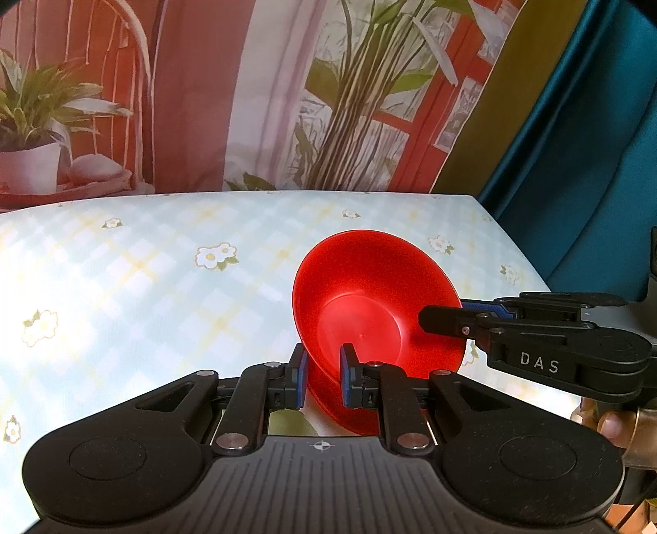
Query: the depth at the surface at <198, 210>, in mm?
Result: 307 mm.
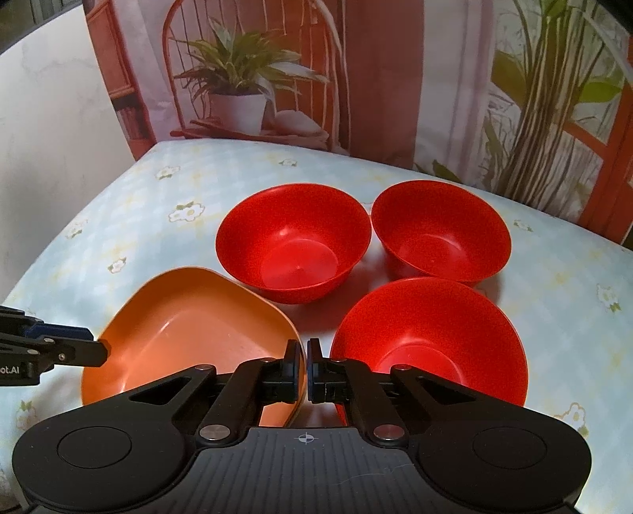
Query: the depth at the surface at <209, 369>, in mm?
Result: 87 mm.
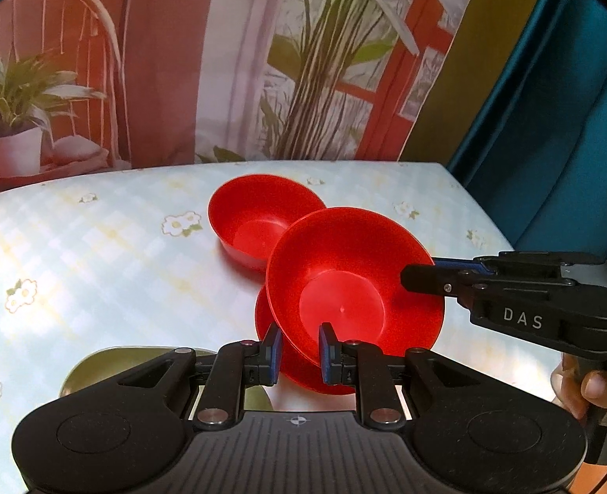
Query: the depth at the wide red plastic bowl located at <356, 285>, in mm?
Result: 206 mm.
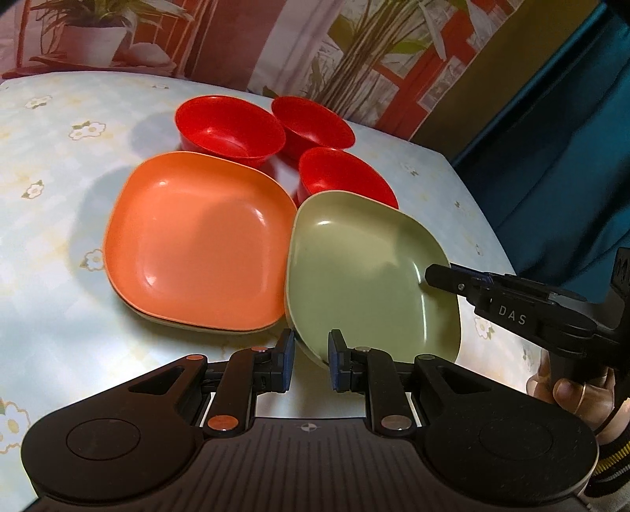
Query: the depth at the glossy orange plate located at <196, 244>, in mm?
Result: 202 mm.
